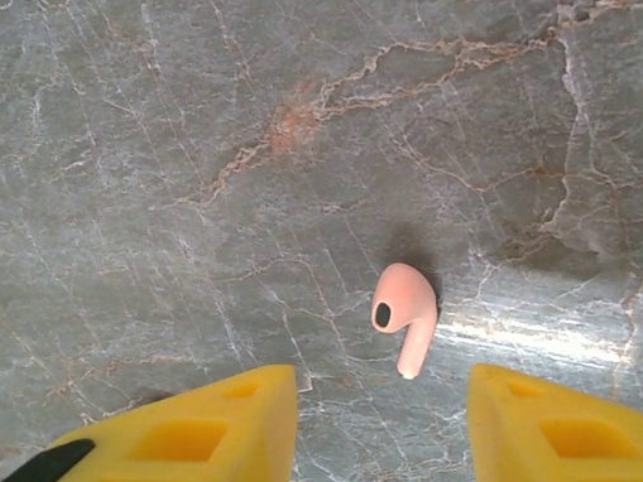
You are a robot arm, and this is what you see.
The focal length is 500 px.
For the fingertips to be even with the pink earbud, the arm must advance 0.020 metres.
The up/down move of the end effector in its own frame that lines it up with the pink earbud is 0.005 metres up.
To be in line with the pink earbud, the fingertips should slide 0.005 metres to the right.
